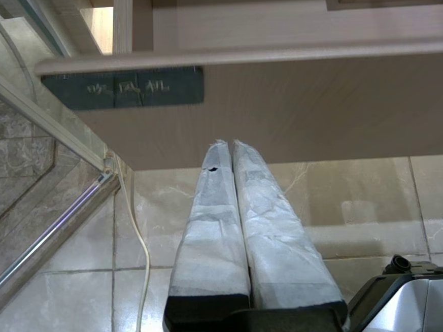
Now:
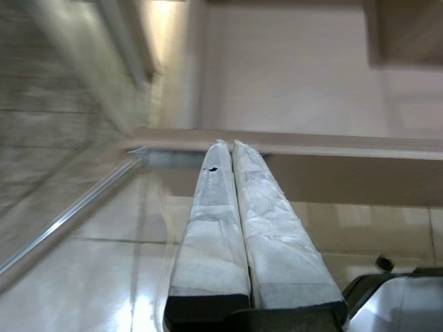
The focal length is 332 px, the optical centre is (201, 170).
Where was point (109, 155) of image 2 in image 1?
[73, 179]
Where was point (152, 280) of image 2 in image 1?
[133, 310]
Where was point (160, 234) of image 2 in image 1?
[137, 259]
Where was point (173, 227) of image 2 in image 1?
[150, 249]
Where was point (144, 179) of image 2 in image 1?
[114, 201]
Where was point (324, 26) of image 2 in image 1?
[283, 19]
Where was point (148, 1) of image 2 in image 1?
[93, 10]
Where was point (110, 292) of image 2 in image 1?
[88, 327]
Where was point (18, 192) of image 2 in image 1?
out of view
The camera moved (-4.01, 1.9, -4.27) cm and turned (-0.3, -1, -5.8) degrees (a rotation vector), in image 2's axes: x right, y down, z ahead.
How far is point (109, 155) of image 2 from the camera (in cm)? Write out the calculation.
Same point in image 1: (73, 179)
Lens distortion: small
Without the rotation = (73, 179) rotated by (0.3, 1, 5.8) degrees = (79, 165)
Parallax in x = 79 - 109 = -30 px
Pixels from centre = 79 - 201 = -122 px
Depth = (focal length * move right - pixels from centre * move ahead) / parallax = (332 * (-4.01) - (-122) * (-4.27)) / (-30) = (-1331.32 - 520.94) / (-30) = -1852.26 / (-30) = 61.7 cm
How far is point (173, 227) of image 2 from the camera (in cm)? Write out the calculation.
Same point in image 1: (150, 249)
Lens distortion: small
Without the rotation = (150, 249) rotated by (0.3, 1, 5.8) degrees = (148, 242)
Parallax in x = 148 - 173 = -25 px
Pixels from centre = 148 - 201 = -53 px
Depth = (focal length * move right - pixels from centre * move ahead) / parallax = (332 * (-4.01) - (-53) * (-4.27)) / (-25) = (-1331.32 - 226.31) / (-25) = -1557.63 / (-25) = 62.3 cm
